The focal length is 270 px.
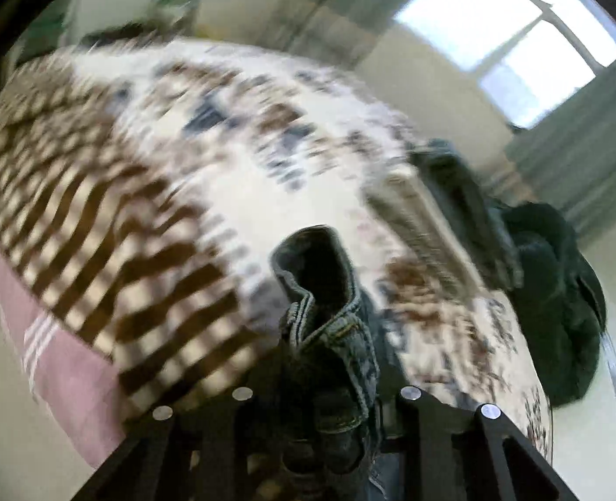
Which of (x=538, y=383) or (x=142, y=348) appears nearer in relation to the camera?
(x=142, y=348)

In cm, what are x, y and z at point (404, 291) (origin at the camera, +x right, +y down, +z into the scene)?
(13.2, 5.5, 35.0)

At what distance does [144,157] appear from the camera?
230 mm

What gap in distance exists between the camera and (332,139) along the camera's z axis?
0.49m

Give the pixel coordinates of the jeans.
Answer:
[327,325]

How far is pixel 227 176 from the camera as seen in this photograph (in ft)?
0.92

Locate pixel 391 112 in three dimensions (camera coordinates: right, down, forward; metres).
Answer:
(0.356, -0.611, 1.040)

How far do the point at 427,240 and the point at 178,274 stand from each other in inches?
14.51

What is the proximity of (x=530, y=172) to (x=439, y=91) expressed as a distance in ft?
2.77

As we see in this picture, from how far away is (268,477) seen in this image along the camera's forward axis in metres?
0.14

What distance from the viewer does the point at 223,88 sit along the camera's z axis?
401mm

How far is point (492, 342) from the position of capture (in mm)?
453

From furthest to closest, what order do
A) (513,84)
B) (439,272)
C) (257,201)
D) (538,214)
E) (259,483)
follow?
(513,84)
(538,214)
(439,272)
(257,201)
(259,483)

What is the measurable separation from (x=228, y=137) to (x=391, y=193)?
0.25 metres

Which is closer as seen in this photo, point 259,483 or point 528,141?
point 259,483

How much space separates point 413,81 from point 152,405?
2.15m

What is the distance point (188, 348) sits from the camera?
165mm

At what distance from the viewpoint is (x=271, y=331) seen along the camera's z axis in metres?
0.21
